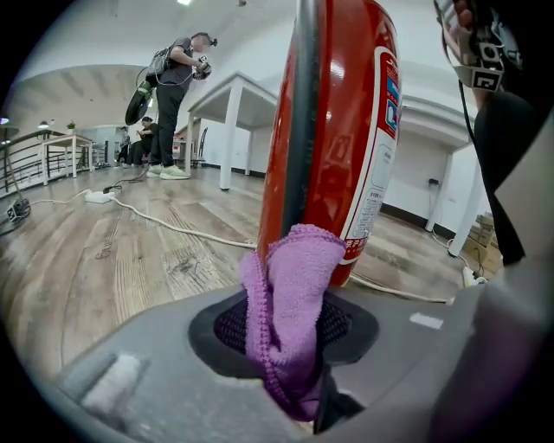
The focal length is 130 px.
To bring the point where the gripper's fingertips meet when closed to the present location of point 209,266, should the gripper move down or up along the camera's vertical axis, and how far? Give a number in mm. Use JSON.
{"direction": "down", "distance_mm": 34}

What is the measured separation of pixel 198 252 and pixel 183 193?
0.544 metres

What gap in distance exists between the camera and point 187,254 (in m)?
0.228

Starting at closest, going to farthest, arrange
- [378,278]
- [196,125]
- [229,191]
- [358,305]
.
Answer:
[358,305] < [378,278] < [229,191] < [196,125]

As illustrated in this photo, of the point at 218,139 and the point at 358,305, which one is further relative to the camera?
the point at 218,139

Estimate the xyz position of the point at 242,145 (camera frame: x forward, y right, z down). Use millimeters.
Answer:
(1949, -596, -1203)

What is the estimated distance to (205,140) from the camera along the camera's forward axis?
266.1 centimetres

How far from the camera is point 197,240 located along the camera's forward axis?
0.277 meters

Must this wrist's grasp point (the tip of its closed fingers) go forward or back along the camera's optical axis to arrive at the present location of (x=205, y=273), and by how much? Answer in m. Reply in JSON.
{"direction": "forward", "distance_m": 0.088}

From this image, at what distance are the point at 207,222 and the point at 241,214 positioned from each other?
0.133 meters

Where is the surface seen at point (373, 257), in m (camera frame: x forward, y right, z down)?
(0.328, 0.276, 0.113)

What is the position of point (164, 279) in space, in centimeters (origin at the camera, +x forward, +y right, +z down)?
(16.3, -18.7, 9.9)

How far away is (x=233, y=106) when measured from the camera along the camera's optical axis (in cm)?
60.3

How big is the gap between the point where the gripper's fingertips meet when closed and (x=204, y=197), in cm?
62.6

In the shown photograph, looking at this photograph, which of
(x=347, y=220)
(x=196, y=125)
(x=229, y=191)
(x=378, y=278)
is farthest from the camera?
(x=196, y=125)

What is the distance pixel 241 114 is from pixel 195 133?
11.112 ft

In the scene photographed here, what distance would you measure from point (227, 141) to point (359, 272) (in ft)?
2.863

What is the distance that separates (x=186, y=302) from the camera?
6.5cm

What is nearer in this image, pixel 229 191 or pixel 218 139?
pixel 229 191

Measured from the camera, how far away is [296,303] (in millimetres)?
74

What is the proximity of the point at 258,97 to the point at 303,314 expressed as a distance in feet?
3.725

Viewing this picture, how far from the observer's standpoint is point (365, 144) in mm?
69

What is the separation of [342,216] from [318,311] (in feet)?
0.218

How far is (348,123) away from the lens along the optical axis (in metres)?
0.065

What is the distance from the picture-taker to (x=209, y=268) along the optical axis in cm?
21.1

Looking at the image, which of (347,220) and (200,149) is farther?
(200,149)

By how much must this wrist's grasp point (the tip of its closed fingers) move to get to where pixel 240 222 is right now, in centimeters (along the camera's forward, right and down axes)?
(29.0, -13.0, -4.1)
